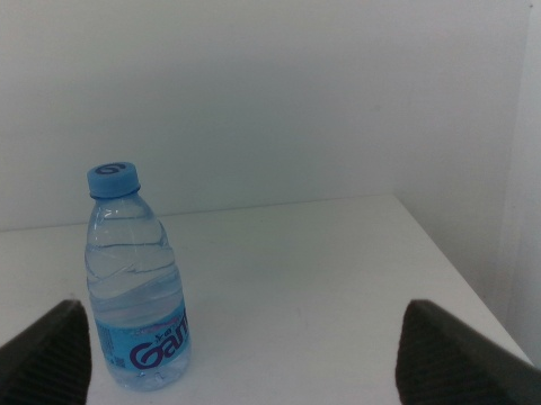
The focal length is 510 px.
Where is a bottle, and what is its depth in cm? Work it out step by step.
Pixel: (133, 273)
Edges: (88, 285), (176, 267)
Size in the image = sqrt((176 - 88)**2 + (285 - 267)**2) = 90 px
Real size ~ 6.1 cm
Depth = focal length * real size / size in the image = 510 * 6.1 / 90 = 34.6 cm
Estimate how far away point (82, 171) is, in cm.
64.4
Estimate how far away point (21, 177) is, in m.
0.65
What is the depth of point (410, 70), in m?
0.59
